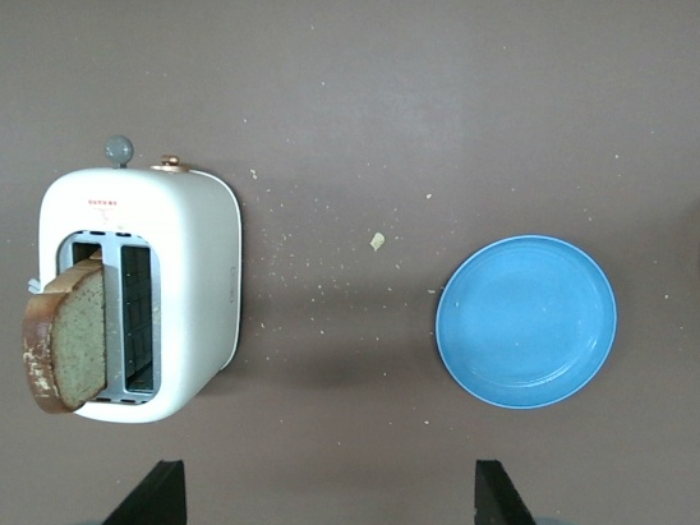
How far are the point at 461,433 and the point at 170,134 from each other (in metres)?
0.484

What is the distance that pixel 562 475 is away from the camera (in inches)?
23.13

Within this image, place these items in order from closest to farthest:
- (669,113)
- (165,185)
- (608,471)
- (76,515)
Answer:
(165,185) → (669,113) → (608,471) → (76,515)

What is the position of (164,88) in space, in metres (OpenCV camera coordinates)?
(-0.202, -0.189, 0.550)

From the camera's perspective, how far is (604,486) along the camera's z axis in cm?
58.6

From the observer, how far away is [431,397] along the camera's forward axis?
1.914ft

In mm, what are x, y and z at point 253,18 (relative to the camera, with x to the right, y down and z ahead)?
(-102, -257, 534)

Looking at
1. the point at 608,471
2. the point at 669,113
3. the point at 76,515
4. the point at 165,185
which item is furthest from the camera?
the point at 76,515

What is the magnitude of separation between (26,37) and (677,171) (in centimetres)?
72.1

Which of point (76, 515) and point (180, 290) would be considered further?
point (76, 515)

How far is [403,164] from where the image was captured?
54.6cm

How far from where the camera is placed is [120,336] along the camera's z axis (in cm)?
42.6

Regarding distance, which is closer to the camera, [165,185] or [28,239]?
[165,185]

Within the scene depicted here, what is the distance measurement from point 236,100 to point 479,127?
0.867 ft

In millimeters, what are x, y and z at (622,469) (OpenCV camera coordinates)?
(334, 253, 582)

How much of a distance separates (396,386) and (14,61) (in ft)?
1.836

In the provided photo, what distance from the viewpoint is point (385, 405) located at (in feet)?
1.930

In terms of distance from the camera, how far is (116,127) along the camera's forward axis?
0.560 meters

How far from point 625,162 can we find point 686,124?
0.239 ft

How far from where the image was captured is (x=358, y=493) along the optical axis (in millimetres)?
608

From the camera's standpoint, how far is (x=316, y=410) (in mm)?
595

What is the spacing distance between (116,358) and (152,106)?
28.3 centimetres

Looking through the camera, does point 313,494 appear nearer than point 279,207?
No
